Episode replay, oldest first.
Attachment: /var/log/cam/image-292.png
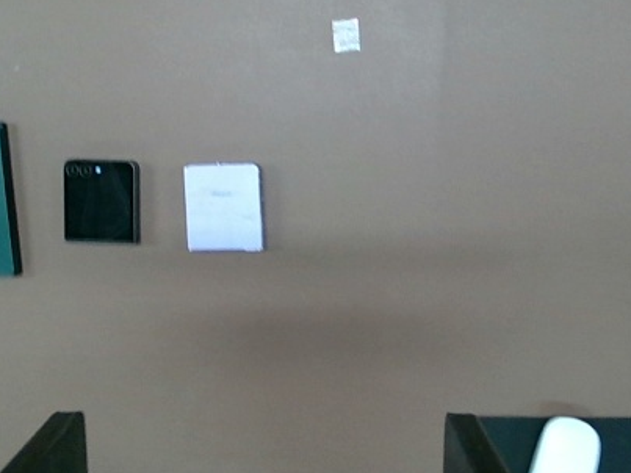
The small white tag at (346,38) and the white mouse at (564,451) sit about 465 mm from each other.
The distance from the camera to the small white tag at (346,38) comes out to 570 mm.
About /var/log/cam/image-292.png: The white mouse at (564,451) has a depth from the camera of 627 mm.
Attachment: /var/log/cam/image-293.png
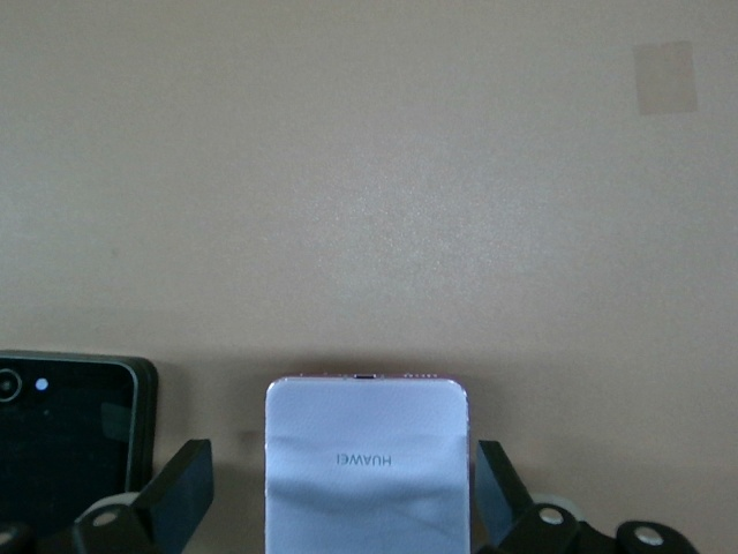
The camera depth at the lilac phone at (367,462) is 150 mm.
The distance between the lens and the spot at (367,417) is 151 mm.
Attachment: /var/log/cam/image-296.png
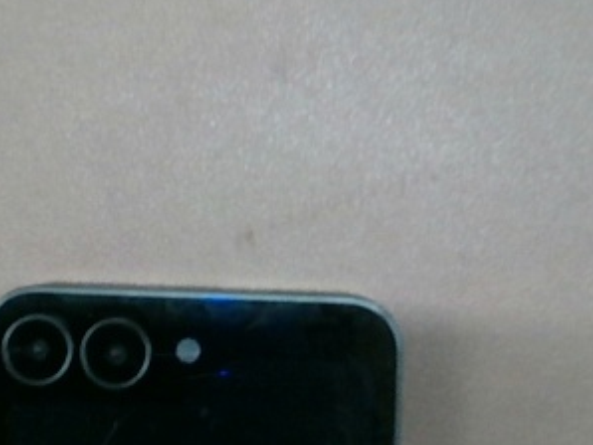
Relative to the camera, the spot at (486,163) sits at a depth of 149 mm.
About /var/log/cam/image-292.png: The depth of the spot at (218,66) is 578 mm.
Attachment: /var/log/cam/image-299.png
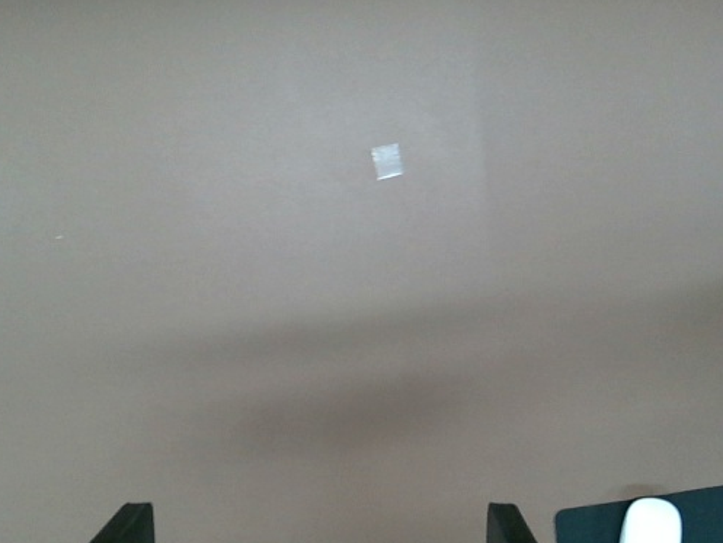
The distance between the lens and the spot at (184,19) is 530 mm.
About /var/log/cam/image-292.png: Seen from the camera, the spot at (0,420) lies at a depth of 656 mm.
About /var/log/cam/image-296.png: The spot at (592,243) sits 150 mm from the camera.
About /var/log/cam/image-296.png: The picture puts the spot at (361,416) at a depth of 131 mm.
